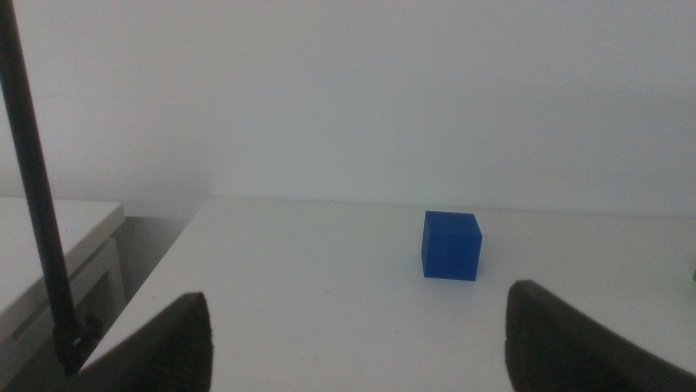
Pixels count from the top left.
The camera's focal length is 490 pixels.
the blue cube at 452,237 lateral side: right
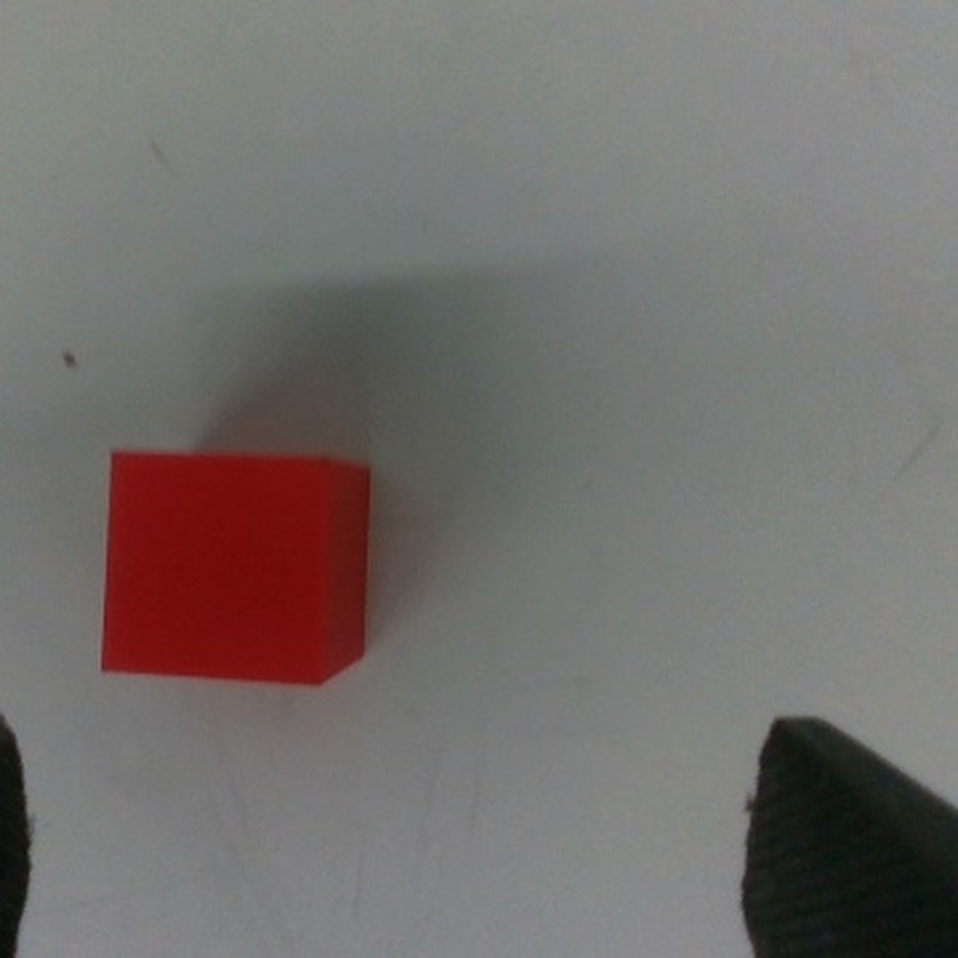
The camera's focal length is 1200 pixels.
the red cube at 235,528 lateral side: left
